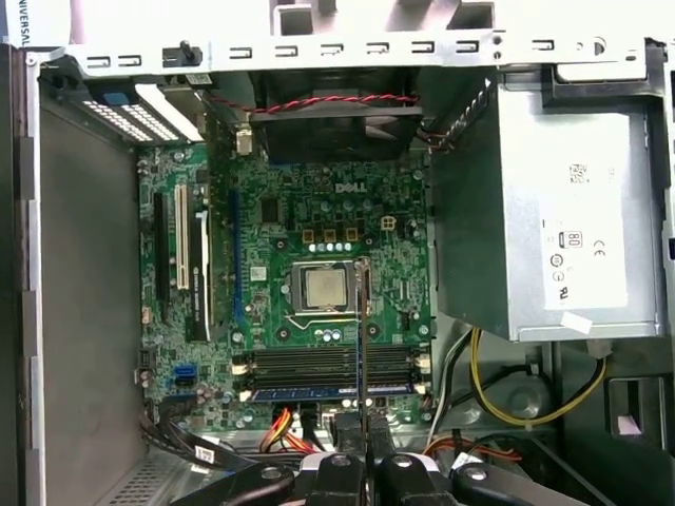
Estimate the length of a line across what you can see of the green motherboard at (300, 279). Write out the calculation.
Actual size ≈ 24.2 cm
Opposite edges: (141, 279), (428, 279)
Size in pixels = 428 − 141 = 287 px
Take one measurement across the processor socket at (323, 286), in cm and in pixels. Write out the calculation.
Actual size ≈ 4.5 cm
Opposite edges: (323, 260), (323, 315)
Size in pixels = 315 − 260 = 55 px
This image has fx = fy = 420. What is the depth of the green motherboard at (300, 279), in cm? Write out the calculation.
Depth = focal length × actual size ÷ size in pixels = 420 × 24.2 ÷ 287 = 35.4 cm
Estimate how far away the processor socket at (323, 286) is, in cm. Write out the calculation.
Depth = focal length × actual size ÷ size in pixels = 420 × 4.5 ÷ 55 = 34.4 cm
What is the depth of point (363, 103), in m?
0.213
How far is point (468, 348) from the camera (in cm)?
35.6
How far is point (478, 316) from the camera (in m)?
0.259
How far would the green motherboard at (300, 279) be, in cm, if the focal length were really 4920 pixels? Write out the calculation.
Depth = focal length × actual size ÷ size in pixels = 4920 × 24.2 ÷ 287 = 414.9 cm
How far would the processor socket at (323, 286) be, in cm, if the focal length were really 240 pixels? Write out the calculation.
Depth = focal length × actual size ÷ size in pixels = 240 × 4.5 ÷ 55 = 19.6 cm
